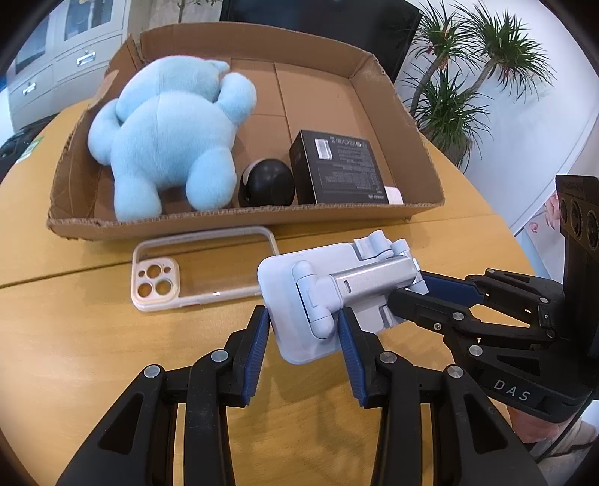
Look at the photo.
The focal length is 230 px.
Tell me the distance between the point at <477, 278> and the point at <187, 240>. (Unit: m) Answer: 0.251
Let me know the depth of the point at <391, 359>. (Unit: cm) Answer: 7.4
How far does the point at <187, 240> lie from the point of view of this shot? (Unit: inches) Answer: 8.1
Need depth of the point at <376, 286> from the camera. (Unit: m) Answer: 0.131
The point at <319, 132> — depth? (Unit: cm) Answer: 24.7
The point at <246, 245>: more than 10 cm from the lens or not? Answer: Yes.
